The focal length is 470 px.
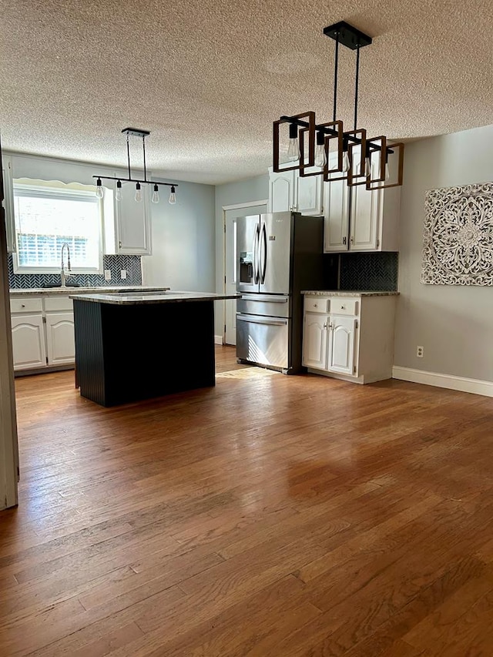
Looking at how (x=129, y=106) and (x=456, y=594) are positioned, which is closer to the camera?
(x=456, y=594)

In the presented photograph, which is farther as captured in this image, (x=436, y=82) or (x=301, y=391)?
(x=301, y=391)

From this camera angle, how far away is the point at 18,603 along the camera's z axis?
1.62 metres

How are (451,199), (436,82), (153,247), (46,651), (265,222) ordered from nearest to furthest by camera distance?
(46,651) < (436,82) < (451,199) < (265,222) < (153,247)

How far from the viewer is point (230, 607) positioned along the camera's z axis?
62.9 inches

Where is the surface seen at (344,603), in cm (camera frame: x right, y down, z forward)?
(34, 94, 162)

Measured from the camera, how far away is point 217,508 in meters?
2.26

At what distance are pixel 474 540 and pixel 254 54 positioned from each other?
2.72 metres

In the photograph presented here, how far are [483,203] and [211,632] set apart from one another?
4.00 m

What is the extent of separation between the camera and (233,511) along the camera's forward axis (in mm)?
2225

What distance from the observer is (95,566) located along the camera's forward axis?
5.98 ft

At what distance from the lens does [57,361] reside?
522 centimetres

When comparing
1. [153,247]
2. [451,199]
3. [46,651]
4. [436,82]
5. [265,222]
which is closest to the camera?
[46,651]

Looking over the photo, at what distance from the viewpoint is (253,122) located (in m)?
4.00

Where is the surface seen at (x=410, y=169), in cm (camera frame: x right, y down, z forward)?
(162, -157, 466)

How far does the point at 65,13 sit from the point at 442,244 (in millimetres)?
3540

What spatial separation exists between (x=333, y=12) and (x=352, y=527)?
2.41 metres

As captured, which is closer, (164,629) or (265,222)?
(164,629)

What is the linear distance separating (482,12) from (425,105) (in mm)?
1330

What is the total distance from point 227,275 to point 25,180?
3.00m

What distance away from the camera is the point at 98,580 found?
5.70ft

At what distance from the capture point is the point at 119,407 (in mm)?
3920

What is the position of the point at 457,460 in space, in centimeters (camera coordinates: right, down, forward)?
(127, 79, 283)
